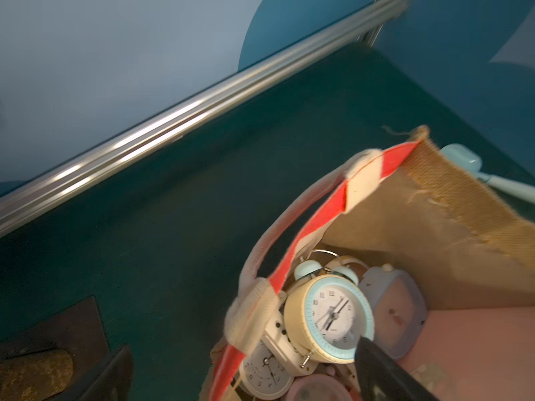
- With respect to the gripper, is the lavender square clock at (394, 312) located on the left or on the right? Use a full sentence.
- Measured against the claw, the lavender square clock at (394, 312) lies right.
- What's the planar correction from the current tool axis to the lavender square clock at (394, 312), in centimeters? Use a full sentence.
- Aligning the claw with the lavender square clock at (394, 312) in gripper coordinates takes 20.1 centimeters right and 16.4 centimeters down.
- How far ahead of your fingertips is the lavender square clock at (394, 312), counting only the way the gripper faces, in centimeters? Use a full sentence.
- The along-axis distance from the fingertips to the lavender square clock at (394, 312) works out to 14.1 centimeters.
